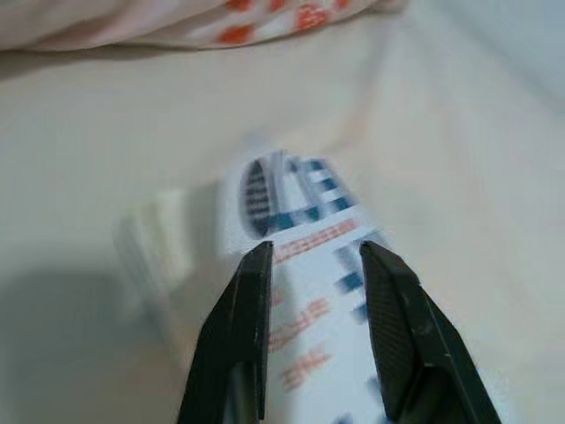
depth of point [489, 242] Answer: 26.5 centimeters.
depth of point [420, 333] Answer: 7.3 centimeters.
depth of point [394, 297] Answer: 8.3 centimeters.
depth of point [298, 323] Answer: 13.7 centimeters.
